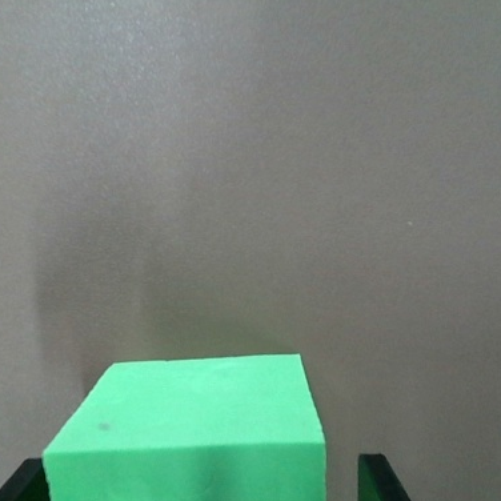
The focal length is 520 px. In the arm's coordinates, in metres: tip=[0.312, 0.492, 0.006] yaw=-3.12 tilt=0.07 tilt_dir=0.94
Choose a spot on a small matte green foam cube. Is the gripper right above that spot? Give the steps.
Small matte green foam cube: pixel (185, 471)
Going straight down, the gripper lands at: (206, 464)
Gap right in the image: about 0.002 m
Gap up in the image: about 0.027 m
Image right, in the arm's axes = (cos(yaw), sin(yaw)) = (cos(-3.12), sin(-3.12)) = (-1.000, -0.022)
Image up, in the arm's axes = (-sin(yaw), cos(yaw)) = (0.022, -1.000)
Move = gap right * image right + gap up * image up = 0.002 * (-1.000, -0.022) + 0.027 * (0.022, -1.000) = (-0.001, -0.027) m
Target = tip + move = (0.312, 0.492) + (-0.001, -0.027) = (0.311, 0.465) m
Distance to move = sqrt((-0.001)^2 + (-0.027)^2) = 0.027 m
Lined up (within 0.02 m)? 0.027 >= 0.02, so no
